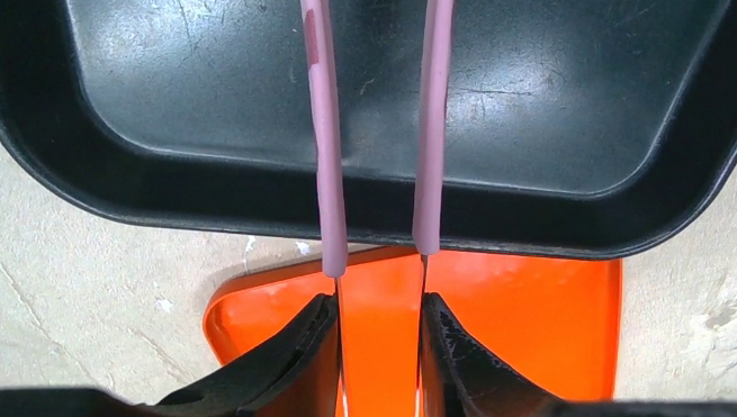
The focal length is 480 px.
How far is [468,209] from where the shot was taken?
0.611ft

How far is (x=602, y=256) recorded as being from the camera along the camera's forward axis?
18.2 cm

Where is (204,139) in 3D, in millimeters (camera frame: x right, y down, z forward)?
(-59, -25, 179)

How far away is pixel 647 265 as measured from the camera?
0.710ft

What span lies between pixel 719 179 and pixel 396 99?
4.68 inches

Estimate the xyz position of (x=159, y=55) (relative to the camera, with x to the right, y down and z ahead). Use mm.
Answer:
(-68, -50, 164)

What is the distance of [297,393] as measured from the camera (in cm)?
7.9

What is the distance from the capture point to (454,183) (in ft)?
0.622

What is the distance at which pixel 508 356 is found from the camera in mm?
244

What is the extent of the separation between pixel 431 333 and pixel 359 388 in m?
0.165

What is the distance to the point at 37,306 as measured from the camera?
224 millimetres

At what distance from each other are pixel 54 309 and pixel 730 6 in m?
0.293

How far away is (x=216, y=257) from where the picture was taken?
210 mm

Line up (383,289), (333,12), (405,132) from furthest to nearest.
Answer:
(383,289), (405,132), (333,12)

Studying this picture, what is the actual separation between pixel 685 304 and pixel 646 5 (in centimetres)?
15.5

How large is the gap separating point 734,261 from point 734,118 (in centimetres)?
9.7

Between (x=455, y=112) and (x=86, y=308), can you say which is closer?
(x=455, y=112)

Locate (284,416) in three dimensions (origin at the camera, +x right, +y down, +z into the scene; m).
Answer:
(-0.012, 0.030, 0.070)

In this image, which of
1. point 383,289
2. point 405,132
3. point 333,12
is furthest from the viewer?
point 383,289

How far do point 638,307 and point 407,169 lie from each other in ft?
0.473

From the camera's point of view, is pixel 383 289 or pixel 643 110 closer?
pixel 643 110

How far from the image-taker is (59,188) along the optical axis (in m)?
0.162

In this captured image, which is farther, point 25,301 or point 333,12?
point 25,301
